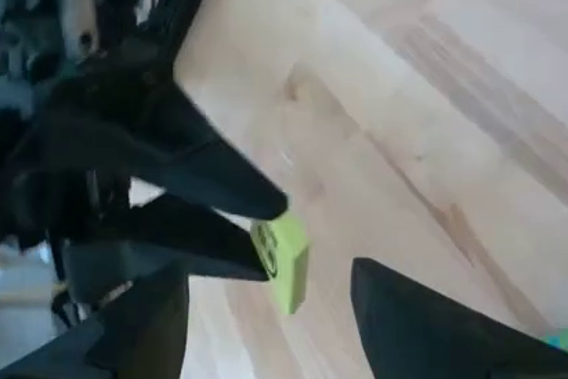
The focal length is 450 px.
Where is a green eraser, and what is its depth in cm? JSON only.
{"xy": [278, 234], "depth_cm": 12.5}
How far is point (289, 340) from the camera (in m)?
0.316
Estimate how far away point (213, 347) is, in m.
0.400
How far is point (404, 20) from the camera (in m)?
0.266
